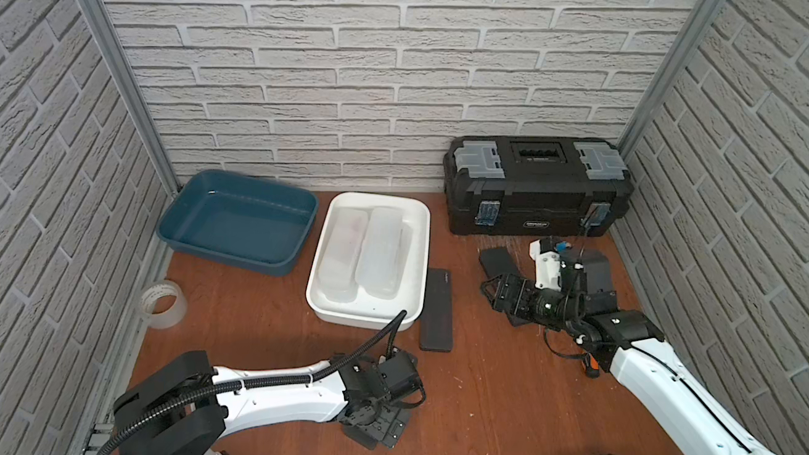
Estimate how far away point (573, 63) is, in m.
0.990
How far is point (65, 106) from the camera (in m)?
0.812
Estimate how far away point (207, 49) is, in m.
0.970
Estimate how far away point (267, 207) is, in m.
1.188
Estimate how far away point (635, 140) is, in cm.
110.1
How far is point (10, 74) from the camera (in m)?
0.685
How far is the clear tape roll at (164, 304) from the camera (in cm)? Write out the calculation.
Physical size ≈ 11.0 cm
Edges: (164, 279), (164, 330)
Size in pixels = 330 - 279 = 51 px
Focal length ≈ 450 px
Distance from the camera = focal length * physical size / size in pixels = 450 * 11.0 / 51 = 97.1 cm
